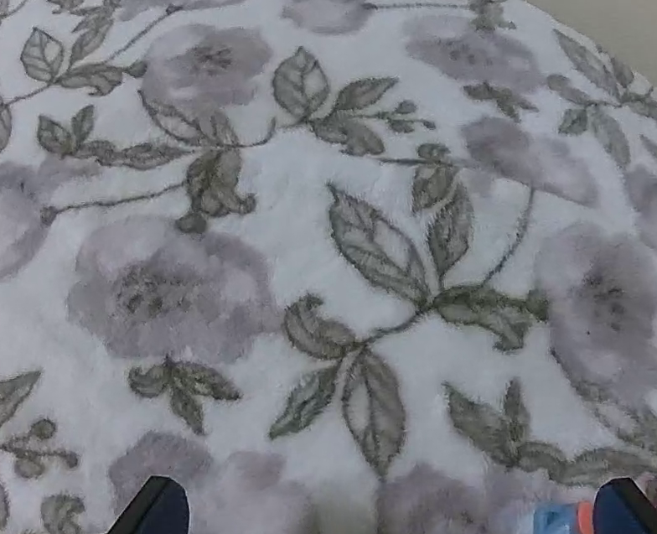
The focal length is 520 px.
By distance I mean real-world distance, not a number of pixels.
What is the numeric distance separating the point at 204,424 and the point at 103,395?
0.04m

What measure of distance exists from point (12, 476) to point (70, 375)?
4.0cm

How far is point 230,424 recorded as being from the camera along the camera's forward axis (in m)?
0.15

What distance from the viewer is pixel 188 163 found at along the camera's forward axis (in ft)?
0.66

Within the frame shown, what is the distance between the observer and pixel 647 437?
161mm

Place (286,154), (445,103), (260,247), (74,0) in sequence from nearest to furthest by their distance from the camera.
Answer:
(260,247), (286,154), (445,103), (74,0)

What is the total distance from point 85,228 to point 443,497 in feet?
0.53

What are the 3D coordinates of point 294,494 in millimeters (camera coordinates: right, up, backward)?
(-11, -68, -144)

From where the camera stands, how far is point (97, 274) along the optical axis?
0.571 feet

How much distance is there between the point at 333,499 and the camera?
0.474 ft

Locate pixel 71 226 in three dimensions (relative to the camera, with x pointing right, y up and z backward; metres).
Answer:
(-0.100, 0.018, -0.182)

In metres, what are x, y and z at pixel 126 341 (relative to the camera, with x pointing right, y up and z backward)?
(-0.068, -0.023, -0.163)

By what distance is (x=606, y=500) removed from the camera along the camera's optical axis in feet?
0.31

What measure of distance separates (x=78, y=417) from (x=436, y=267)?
0.14 meters

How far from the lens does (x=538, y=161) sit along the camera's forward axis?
22.2 centimetres

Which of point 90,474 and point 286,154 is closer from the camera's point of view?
point 90,474

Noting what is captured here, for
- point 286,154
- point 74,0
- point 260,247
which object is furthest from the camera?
point 74,0

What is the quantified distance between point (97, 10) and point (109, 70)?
0.217 ft

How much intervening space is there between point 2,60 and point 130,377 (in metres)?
0.21

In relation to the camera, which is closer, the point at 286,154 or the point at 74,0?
the point at 286,154

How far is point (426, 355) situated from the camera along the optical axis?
17.0 centimetres

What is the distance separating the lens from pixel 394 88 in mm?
234

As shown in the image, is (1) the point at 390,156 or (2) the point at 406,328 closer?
(2) the point at 406,328
